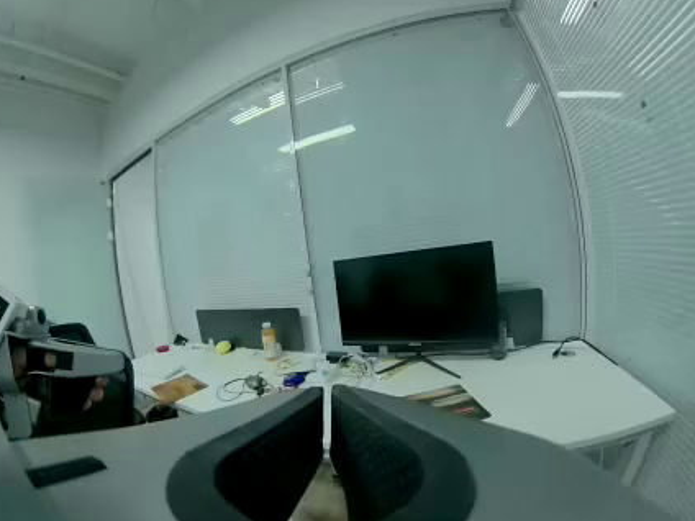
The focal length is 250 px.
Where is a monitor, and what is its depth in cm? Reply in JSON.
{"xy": [436, 295], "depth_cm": 85.7}
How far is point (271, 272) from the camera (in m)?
1.304
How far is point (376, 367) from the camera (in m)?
0.987
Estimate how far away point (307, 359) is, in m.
1.166
